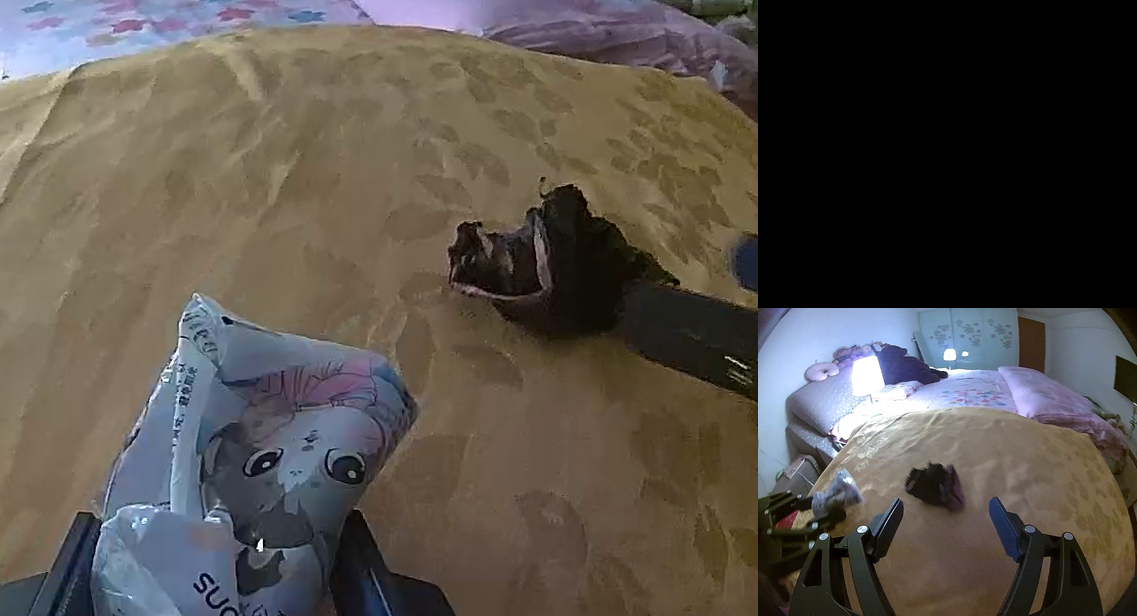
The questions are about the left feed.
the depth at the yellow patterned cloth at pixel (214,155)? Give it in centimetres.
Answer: 23.9
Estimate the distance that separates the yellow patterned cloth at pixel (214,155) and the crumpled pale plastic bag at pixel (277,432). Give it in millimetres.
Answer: 158
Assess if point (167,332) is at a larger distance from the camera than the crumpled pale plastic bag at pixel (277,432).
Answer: Yes
